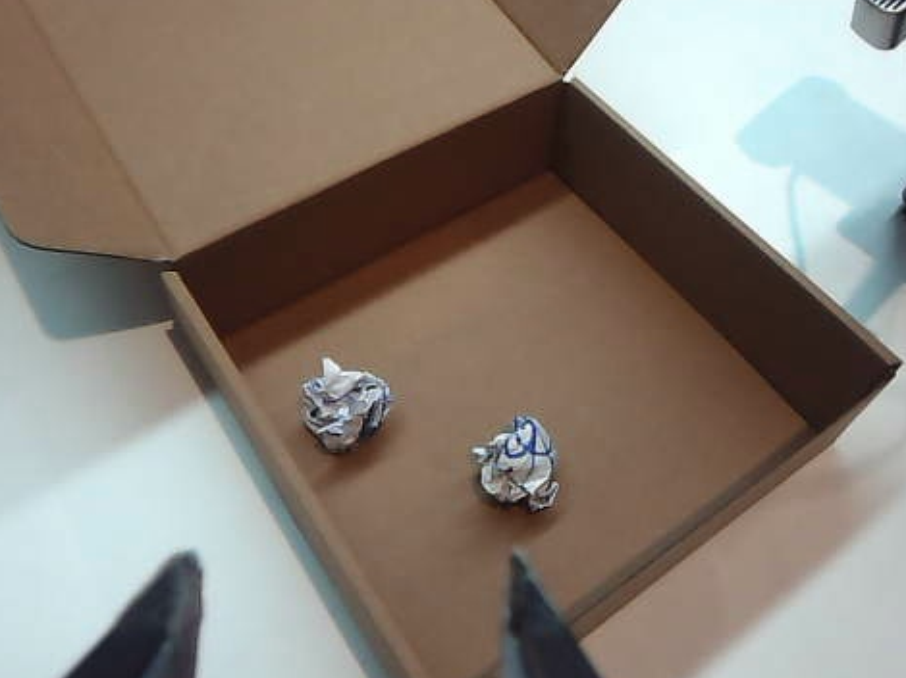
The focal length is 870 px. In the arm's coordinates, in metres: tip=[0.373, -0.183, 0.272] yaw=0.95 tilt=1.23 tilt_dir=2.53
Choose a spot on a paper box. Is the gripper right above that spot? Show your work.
Paper box: at (710, 276)
Where the gripper would land: below the image
Offset right in the image ≈ 0.122 m
Offset up in the image ≈ 0.205 m
Image right, in the arm's axes = (cos(yaw), sin(yaw)) = (cos(0.95), sin(0.95)) = (0.582, 0.813)
Image up, in the arm's axes = (-sin(yaw), cos(yaw)) = (-0.813, 0.582)
Move = offset right * image right + offset up * image up = 0.122 * (0.582, 0.813) + 0.205 * (-0.813, 0.582) = (-0.096, 0.218) m
New position = tip + move = (0.373, -0.183) + (-0.096, 0.218) = (0.277, 0.035) m
Distance to move = sqrt((-0.096)^2 + 0.218^2) = 0.238 m
Lined up (within 0.02 m)? 0.238 >= 0.02, so no
